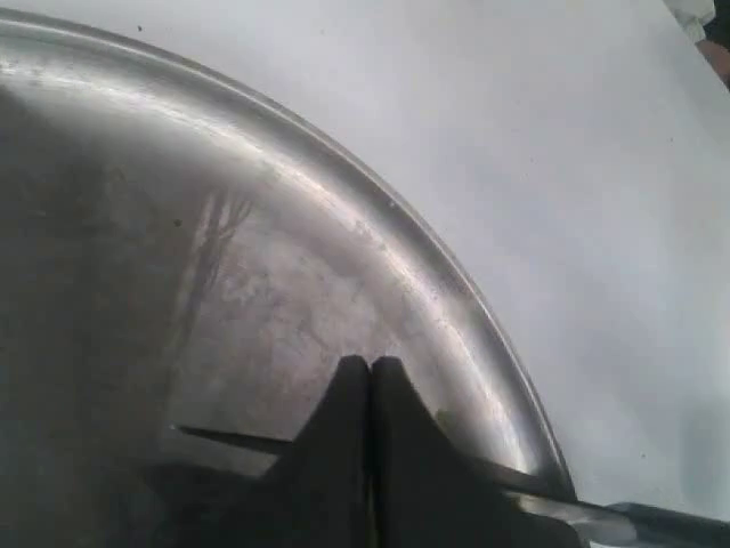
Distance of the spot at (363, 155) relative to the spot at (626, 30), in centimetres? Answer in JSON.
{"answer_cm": 34.9}
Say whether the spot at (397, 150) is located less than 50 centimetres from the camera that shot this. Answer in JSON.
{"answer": true}
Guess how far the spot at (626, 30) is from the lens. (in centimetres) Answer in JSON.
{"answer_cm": 45.1}
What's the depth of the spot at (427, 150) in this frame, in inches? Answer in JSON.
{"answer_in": 9.2}
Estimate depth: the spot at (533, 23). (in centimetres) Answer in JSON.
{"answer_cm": 35.1}
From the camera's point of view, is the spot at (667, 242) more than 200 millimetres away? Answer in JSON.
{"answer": true}
